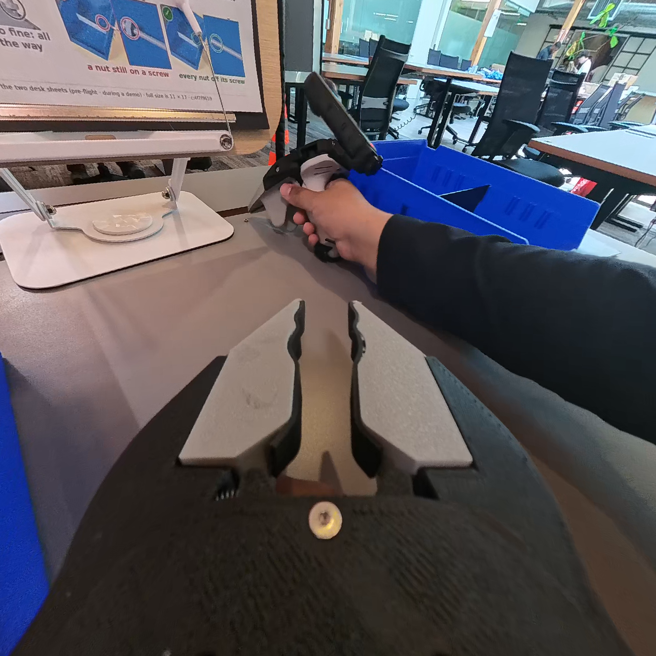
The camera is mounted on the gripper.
The estimated depth of the grey table seen at column 142, row 337 from the camera is 240 mm.
The estimated depth of the tiny metal nut seen at column 246, row 220 from the camera is 408 mm.
In this image, the depth of the surface at column 636, row 165 is roughly 1196 mm.
Along the camera's viewing axis, the surface at column 85, row 207 is 362 mm out.
Measured from the camera, the closer of the surface at column 275, row 225 and the surface at column 639, row 64 is the surface at column 275, row 225.
The camera sees the surface at column 96, row 179 at a depth of 1632 mm.
Depth-wise, of the surface at column 60, row 484 and the surface at column 478, row 189, the nearer is the surface at column 60, row 484.
